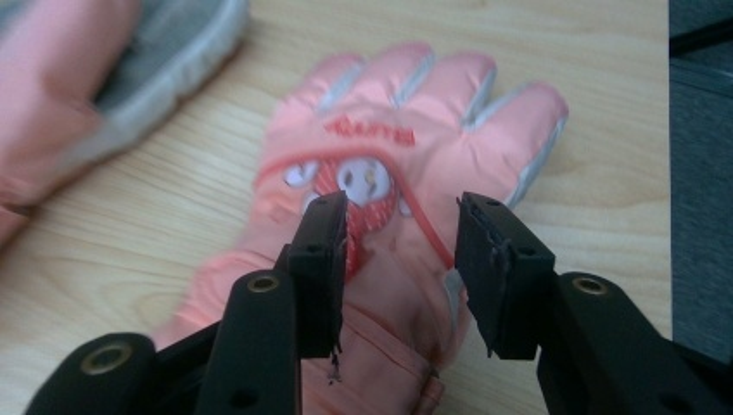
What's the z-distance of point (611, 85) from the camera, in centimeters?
20.1 centimeters.
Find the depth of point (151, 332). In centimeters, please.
13.9 centimeters.
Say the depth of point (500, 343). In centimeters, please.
7.7 centimeters.
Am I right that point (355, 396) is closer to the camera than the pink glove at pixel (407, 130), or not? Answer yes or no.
Yes.
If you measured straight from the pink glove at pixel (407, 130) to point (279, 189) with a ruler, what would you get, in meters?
0.056 meters.
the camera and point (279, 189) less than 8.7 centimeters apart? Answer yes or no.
No.
